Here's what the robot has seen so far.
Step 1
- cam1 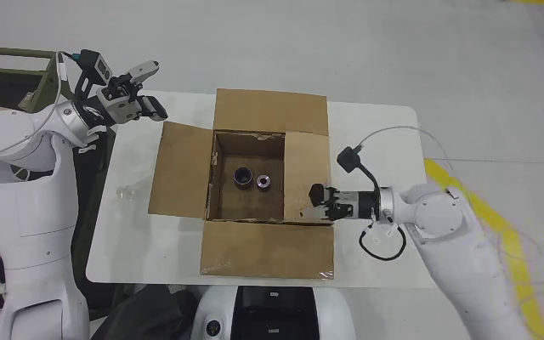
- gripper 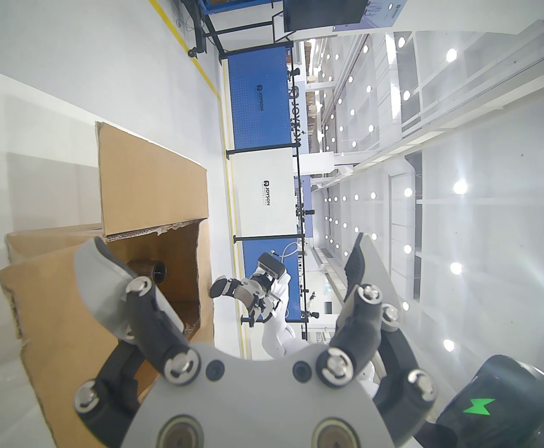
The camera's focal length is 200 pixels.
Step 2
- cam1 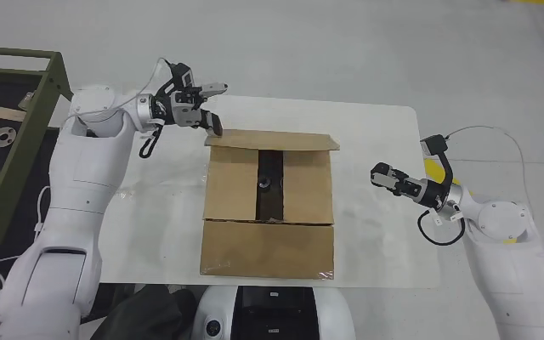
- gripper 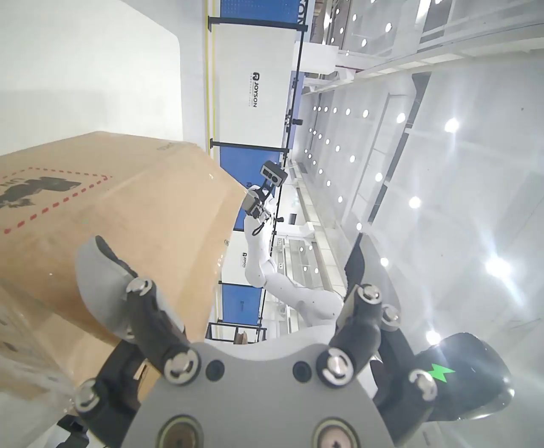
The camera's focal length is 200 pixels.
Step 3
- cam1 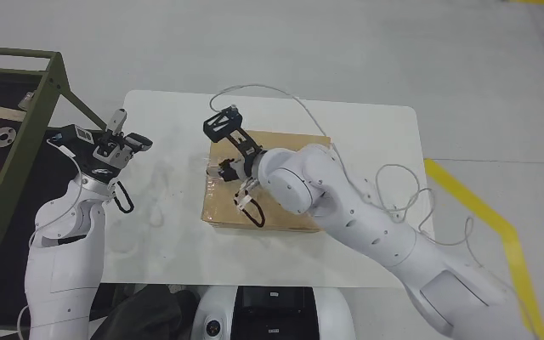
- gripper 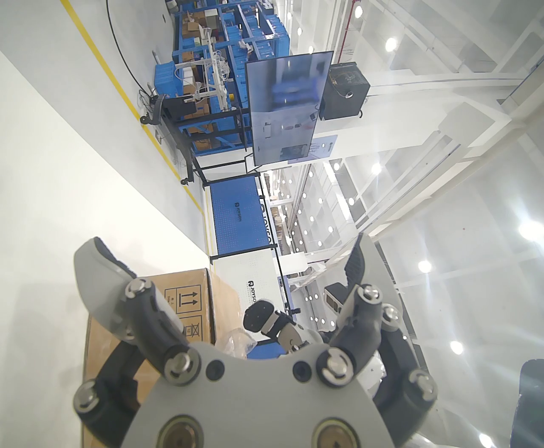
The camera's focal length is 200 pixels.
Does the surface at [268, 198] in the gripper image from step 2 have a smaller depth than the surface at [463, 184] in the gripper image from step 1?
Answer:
yes
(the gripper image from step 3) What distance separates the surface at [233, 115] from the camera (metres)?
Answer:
2.29 m
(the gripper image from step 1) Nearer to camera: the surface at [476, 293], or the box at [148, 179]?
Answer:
the box at [148, 179]
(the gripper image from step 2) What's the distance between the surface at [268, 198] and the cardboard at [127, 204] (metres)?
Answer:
0.45 m
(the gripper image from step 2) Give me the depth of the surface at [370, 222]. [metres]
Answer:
5.31 m
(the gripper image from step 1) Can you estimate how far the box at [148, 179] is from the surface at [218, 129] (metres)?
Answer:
2.91 m
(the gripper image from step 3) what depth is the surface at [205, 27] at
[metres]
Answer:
3.73 m
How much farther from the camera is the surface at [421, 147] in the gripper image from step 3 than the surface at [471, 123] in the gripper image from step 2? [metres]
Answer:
0.79 m
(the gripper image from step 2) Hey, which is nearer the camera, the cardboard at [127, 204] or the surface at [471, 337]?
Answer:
the cardboard at [127, 204]
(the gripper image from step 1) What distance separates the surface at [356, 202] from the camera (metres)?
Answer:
6.57 m
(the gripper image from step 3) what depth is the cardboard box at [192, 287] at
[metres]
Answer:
0.27 m
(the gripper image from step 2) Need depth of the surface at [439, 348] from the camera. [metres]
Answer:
0.45 m
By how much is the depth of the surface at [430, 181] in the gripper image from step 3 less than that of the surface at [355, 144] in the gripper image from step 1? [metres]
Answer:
2.29 m
